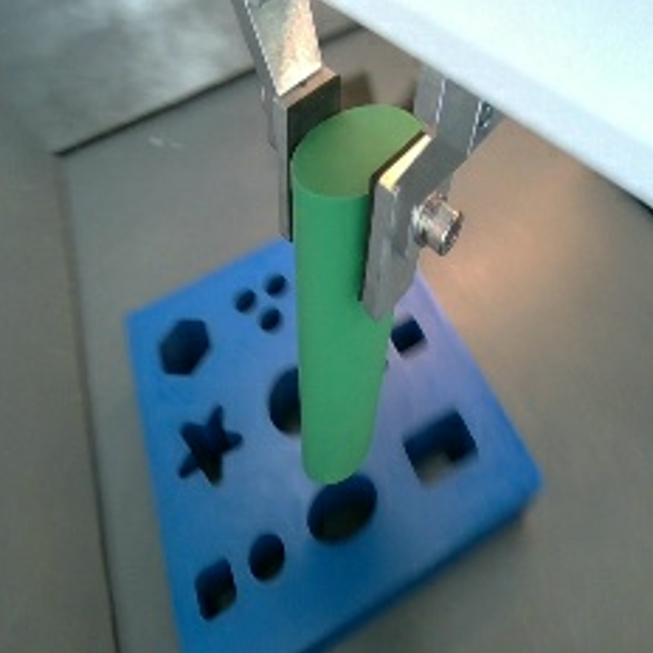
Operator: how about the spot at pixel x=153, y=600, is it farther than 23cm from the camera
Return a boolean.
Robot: true
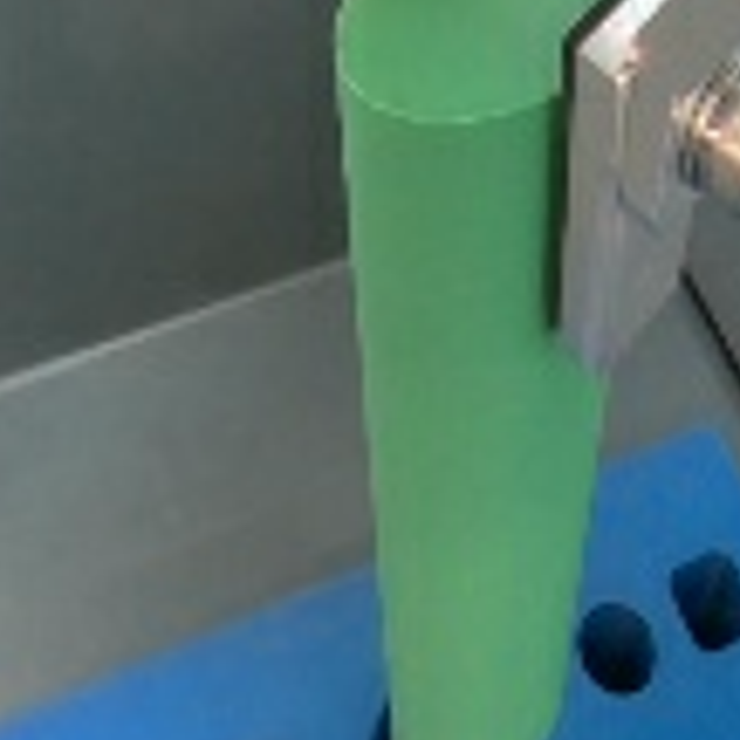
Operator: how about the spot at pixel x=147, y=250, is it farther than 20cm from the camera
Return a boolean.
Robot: true
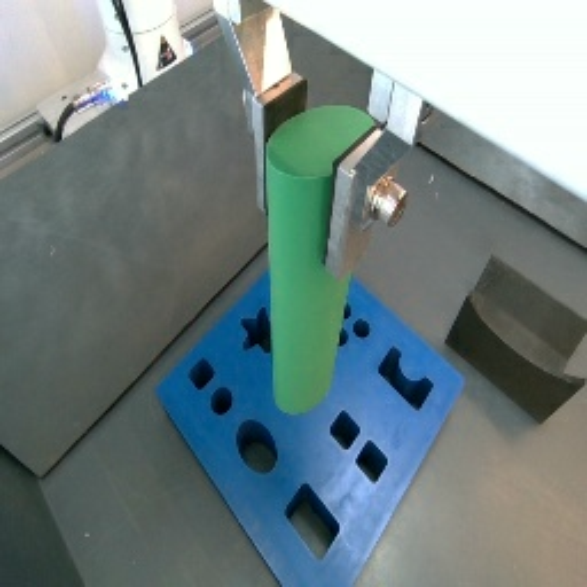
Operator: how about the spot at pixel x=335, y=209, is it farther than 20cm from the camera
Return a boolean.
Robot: false
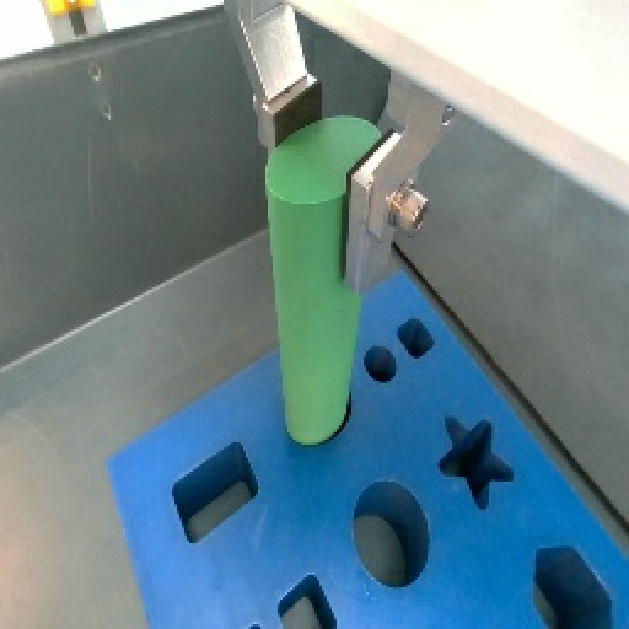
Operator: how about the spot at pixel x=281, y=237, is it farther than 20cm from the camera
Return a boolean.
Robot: false
